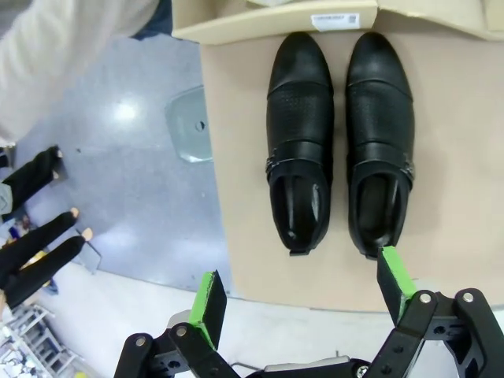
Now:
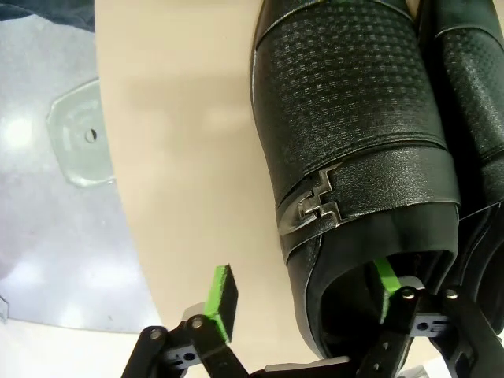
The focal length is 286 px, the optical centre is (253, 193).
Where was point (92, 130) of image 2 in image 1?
[201, 122]
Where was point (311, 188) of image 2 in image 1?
[272, 153]
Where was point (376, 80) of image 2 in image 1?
[297, 116]
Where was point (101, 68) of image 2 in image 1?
[209, 101]
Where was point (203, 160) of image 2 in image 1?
[250, 143]
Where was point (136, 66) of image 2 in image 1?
[224, 102]
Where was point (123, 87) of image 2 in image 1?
[218, 110]
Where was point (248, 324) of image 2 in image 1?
[267, 231]
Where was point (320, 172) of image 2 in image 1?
[275, 147]
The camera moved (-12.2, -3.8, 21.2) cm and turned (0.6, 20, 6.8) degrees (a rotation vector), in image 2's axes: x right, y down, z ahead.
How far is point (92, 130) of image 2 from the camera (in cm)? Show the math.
Match in image 1: (201, 122)
Lens distortion: too large to triangulate
Depth: about 62.6 cm
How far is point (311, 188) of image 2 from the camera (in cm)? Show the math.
Match in image 1: (272, 153)
Lens distortion: small
Without the rotation = (272, 153) rotated by (-0.6, -20, -6.8) degrees = (165, 159)
Shift in x = 165 - 311 = -146 px
Pixels from centre = 165 - 253 = -88 px
Depth = (focal length * move right - pixels from centre * move ahead) / shift = (286 * (-12.2) - (-88) * 21.2) / (-146) = (-3489.2 - (-1865.6)) / (-146) = -1623.6 / (-146) = 11.1 cm
